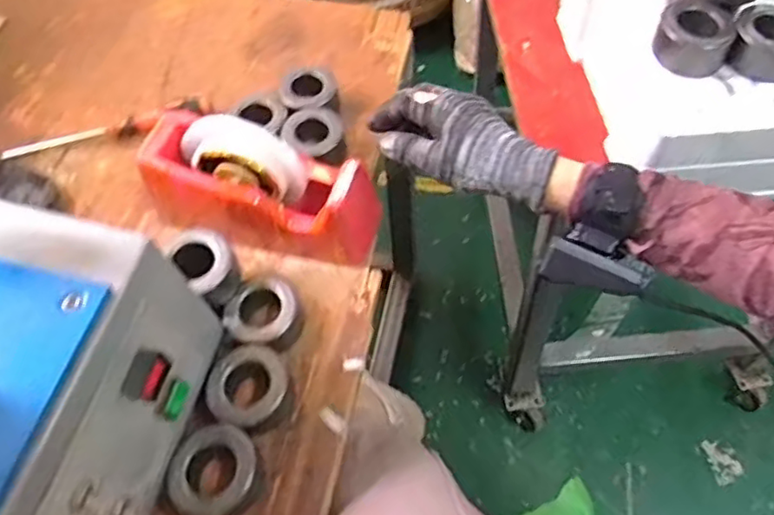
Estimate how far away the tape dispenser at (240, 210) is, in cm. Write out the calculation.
Endpoints: (138, 151), (381, 221)
Real size ≈ 22.7 cm
Size in pixels = sqrt((381 - 138)^2 + (221 - 151)^2) = 253 px
Focal length ≈ 630 px
Distance = focal length * real size / size in pixels = 630 * 22.7 / 253 = 56.5 cm
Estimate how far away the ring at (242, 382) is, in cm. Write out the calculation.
Endpoints: (204, 388), (291, 388)
Real size ≈ 6.9 cm
Size in pixels = 291 - 204 = 87 px
Distance = focal length * real size / size in pixels = 630 * 6.9 / 87 = 50.0 cm
